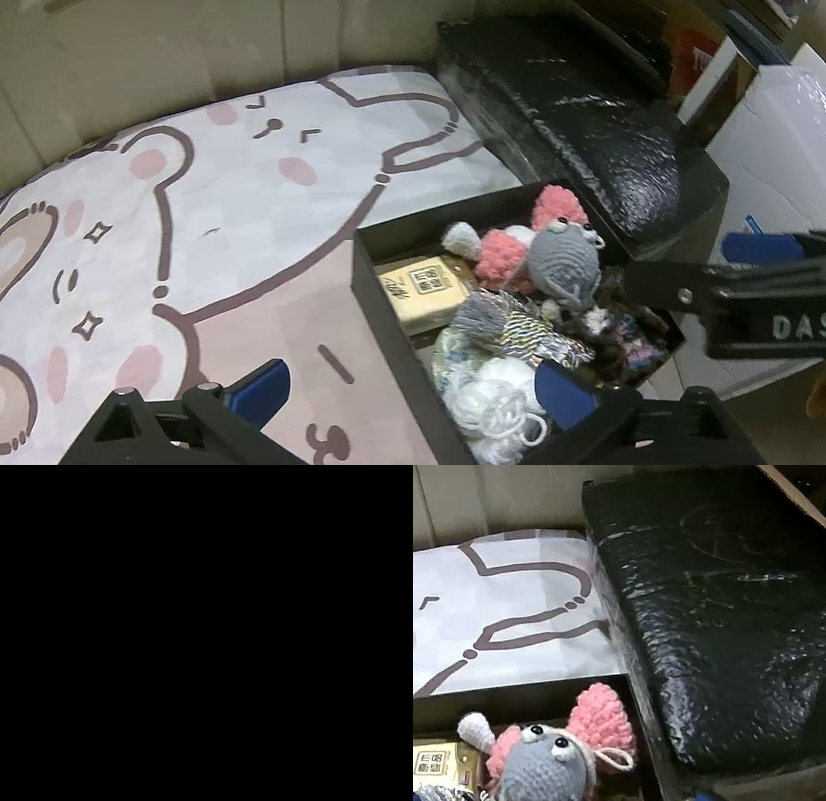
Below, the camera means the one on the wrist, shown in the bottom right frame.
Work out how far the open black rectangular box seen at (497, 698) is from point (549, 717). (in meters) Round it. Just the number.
0.04
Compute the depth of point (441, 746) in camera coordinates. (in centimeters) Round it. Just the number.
28
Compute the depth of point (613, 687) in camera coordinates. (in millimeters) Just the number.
298
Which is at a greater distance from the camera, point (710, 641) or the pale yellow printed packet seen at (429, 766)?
point (710, 641)
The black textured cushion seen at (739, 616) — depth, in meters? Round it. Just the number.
0.32
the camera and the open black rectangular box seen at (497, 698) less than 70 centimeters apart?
yep
